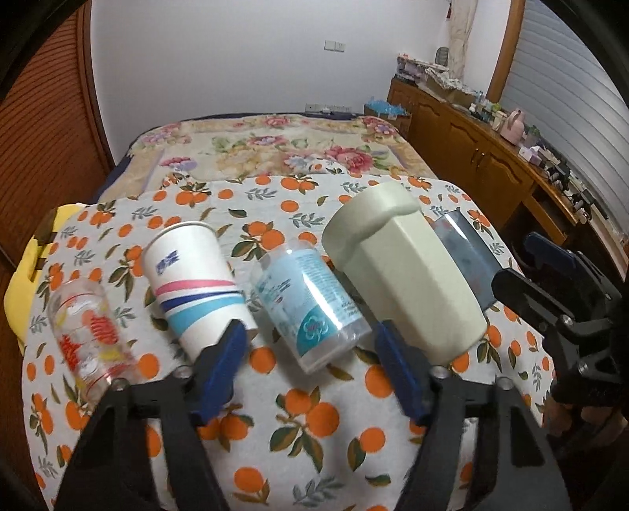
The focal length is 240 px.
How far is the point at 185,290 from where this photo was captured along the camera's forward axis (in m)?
0.133

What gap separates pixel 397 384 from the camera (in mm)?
81

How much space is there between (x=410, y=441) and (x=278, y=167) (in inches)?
32.33

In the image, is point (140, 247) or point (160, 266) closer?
point (160, 266)

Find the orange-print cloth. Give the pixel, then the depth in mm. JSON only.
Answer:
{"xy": [314, 416], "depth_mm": 149}

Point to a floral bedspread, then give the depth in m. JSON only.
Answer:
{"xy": [267, 149], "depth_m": 0.869}

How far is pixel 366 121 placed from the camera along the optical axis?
46.53 inches

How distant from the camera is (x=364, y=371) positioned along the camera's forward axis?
17.5 cm

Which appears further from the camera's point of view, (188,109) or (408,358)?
(188,109)

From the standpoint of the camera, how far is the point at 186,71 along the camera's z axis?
1.218m

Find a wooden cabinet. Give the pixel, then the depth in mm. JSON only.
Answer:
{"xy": [491, 157], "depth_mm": 1025}

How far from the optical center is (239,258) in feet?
0.731

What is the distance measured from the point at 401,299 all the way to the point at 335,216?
0.076 meters

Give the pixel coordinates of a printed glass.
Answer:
[87,338]

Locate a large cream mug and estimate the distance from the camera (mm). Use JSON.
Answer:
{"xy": [405, 278], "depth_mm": 151}

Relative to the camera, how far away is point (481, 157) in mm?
1100

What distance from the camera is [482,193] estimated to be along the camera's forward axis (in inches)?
45.84

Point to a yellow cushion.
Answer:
(23,283)

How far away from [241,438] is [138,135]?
7.583ft

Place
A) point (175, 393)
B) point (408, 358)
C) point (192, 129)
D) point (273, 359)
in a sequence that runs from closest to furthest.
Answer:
point (175, 393) < point (408, 358) < point (273, 359) < point (192, 129)

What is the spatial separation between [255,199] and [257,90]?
187.0 centimetres

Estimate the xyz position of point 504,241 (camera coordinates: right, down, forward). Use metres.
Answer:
(1.185, -0.121, 1.140)

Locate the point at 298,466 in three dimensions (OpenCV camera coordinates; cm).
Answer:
(-1.0, 14.4, 12.3)
